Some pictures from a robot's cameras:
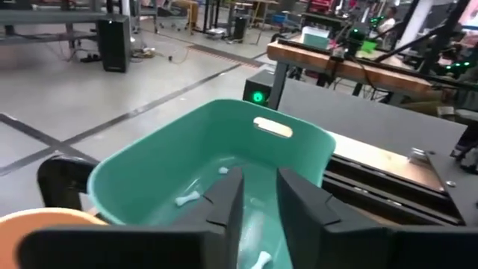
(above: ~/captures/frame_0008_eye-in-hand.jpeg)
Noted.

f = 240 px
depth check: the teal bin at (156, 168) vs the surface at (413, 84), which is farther surface at (413, 84)
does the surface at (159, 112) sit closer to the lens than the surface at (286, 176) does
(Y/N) N
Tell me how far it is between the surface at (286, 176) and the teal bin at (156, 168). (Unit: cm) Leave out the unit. 14.5
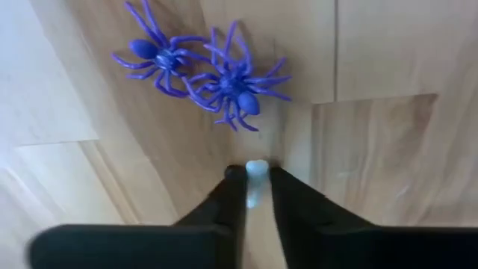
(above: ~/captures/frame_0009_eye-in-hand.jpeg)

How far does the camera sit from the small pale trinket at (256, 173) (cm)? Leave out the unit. 10.4
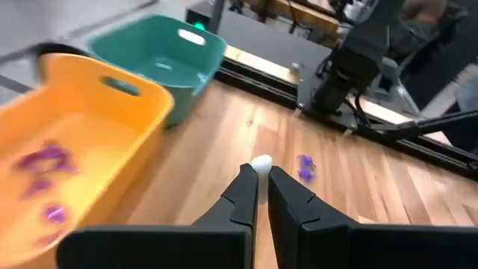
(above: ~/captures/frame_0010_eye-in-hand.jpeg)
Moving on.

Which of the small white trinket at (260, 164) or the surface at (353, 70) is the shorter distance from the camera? small white trinket at (260, 164)
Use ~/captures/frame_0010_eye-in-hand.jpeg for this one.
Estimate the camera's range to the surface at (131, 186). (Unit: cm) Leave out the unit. 26.2
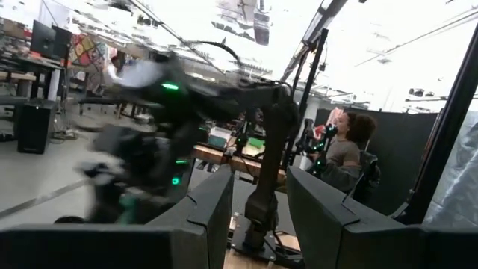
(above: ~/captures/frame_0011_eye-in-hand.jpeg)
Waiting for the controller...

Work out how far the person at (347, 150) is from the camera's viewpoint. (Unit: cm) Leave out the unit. 189.5
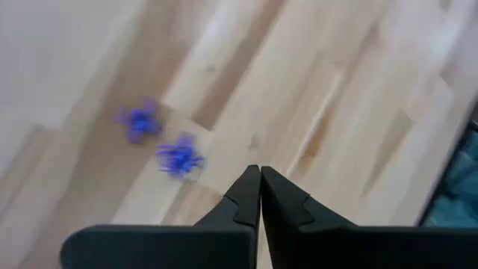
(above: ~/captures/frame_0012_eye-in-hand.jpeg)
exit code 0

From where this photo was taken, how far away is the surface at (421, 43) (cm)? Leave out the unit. 27.5
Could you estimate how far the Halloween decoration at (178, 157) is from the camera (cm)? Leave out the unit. 18.1
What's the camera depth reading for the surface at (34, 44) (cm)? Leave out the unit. 13.7
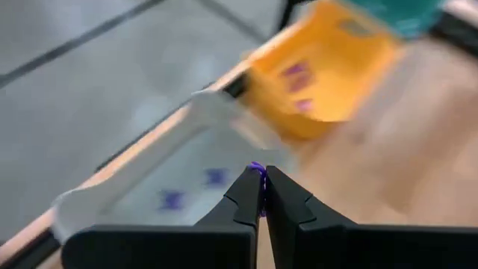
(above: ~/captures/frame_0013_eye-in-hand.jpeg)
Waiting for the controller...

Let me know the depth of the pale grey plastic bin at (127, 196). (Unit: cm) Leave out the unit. 28.1
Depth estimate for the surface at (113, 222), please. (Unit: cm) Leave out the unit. 26.0
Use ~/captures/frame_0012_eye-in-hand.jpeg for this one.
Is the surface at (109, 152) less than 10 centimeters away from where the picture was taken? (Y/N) N
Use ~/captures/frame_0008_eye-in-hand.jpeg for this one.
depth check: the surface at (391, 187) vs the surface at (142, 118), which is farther surface at (142, 118)
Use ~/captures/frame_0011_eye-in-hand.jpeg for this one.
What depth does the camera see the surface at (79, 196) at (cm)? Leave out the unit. 220.7
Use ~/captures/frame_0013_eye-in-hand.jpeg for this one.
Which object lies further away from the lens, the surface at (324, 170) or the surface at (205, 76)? surface at (205, 76)
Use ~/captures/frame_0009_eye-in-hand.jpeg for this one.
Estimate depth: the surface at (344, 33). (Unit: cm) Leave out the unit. 7.3
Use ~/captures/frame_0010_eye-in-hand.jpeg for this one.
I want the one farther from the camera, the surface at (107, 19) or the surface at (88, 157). surface at (107, 19)
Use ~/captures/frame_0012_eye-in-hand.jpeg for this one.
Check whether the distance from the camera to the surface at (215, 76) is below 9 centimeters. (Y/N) N
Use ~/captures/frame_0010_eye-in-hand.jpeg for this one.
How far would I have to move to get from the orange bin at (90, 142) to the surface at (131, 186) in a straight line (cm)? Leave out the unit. 7.5
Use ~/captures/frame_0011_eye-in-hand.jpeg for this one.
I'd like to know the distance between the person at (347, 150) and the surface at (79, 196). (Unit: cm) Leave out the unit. 238.9
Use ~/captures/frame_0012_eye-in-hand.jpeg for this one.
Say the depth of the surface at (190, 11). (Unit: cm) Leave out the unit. 16.9
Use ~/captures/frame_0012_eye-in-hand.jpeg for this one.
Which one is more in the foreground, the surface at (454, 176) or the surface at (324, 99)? surface at (324, 99)
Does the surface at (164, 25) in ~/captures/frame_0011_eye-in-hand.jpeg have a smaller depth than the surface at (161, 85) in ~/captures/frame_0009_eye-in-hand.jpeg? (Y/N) N
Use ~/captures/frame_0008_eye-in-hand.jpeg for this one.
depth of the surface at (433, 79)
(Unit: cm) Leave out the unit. 114.7
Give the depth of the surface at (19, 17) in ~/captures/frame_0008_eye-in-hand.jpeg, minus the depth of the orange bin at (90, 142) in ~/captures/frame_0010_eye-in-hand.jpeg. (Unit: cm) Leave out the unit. 208.9
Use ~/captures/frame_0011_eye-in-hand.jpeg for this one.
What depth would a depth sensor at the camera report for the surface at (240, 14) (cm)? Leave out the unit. 432.4
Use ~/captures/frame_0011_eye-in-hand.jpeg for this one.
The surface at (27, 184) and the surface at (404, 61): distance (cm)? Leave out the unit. 538.6
